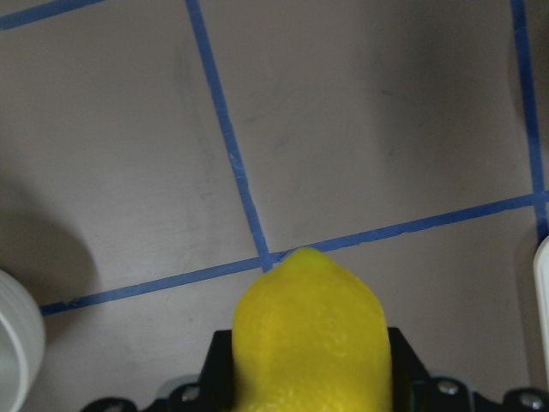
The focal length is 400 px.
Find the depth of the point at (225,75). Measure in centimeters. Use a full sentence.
The camera is separated from the point at (225,75) by 31.3 centimeters.

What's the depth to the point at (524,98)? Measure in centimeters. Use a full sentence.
The camera is separated from the point at (524,98) by 31.3 centimeters.

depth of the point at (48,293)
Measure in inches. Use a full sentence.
The point at (48,293) has a depth from the camera of 14.3 inches.

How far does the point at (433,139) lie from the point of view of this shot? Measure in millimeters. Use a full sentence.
The point at (433,139) appears at a camera distance of 322 millimeters.

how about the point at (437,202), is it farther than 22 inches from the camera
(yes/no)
no

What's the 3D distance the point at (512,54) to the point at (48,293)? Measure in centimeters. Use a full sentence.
The point at (512,54) and the point at (48,293) sit about 44.0 centimeters from each other.

